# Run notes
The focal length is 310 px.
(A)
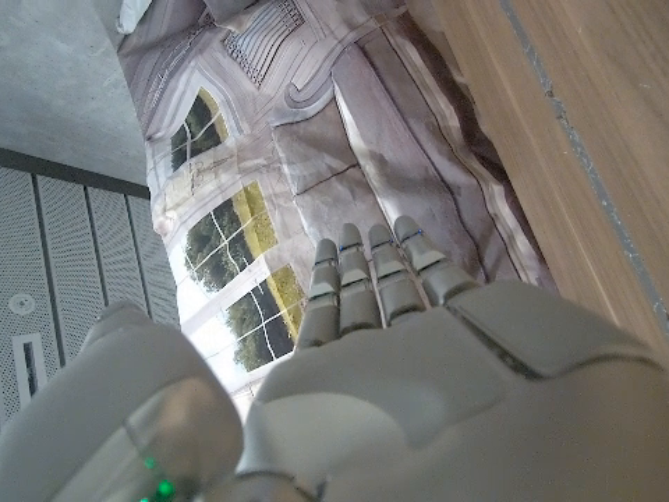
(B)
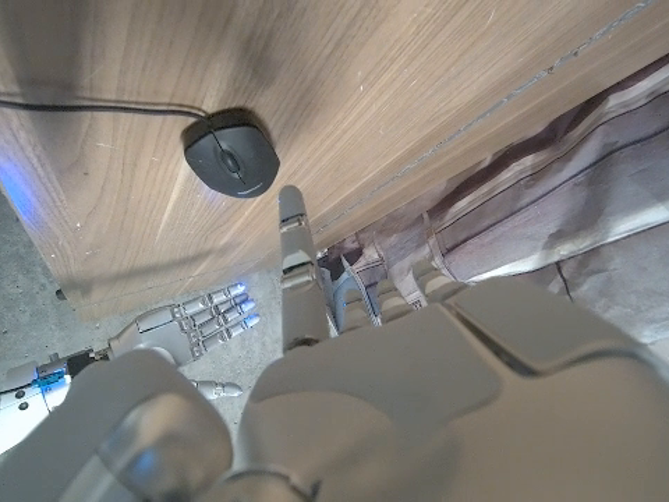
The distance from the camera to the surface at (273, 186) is 37 centimetres.
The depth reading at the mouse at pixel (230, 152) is 21 centimetres.
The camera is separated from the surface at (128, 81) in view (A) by 97 centimetres.
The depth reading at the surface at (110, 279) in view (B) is 47 centimetres.
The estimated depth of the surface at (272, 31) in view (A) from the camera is 68 centimetres.
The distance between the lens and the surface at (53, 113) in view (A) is 116 centimetres.
